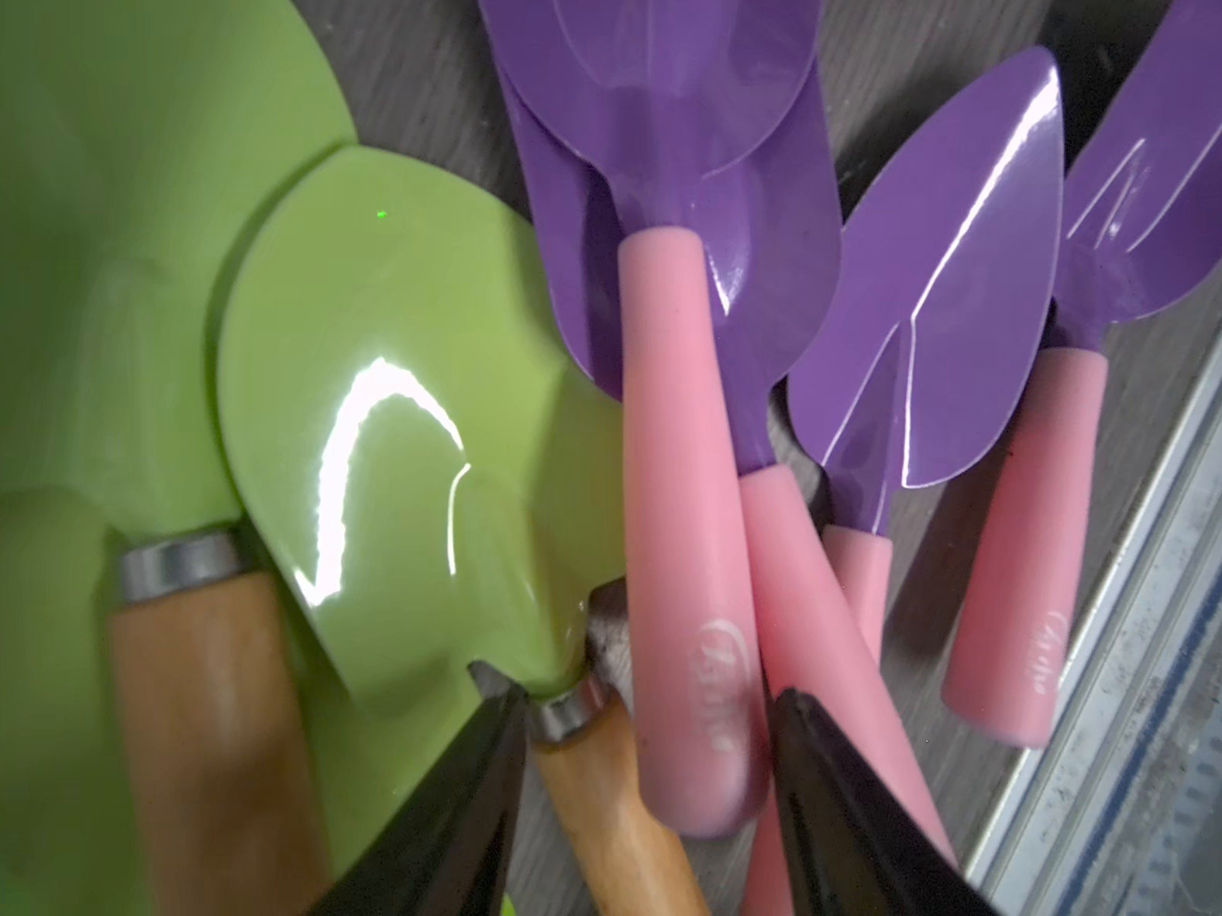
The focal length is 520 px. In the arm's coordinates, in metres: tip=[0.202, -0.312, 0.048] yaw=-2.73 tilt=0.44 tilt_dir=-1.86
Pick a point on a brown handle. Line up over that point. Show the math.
Brown handle: pixel (607, 793)
Where the gripper would land: (638, 727)
Error right in the picture: about -0.003 m
Error up in the picture: about -0.021 m
Picture right, in the arm's axes = (cos(yaw), sin(yaw)) = (cos(-2.73), sin(-2.73)) = (-0.916, -0.400)
Picture up, in the arm's axes = (-sin(yaw), cos(yaw)) = (0.400, -0.916)
Move = error right * picture right + error up * picture up = -0.003 * (-0.916, -0.400) + (-0.021) * (0.400, -0.916) = (-0.006, 0.020) m
New position = tip + move = (0.202, -0.312) + (-0.006, 0.020) = (0.196, -0.292) m
Distance to move = sqrt((-0.006)^2 + 0.020^2) = 0.021 m
Lined up before moving (within 0.02 m)? 0.021 >= 0.02, so no
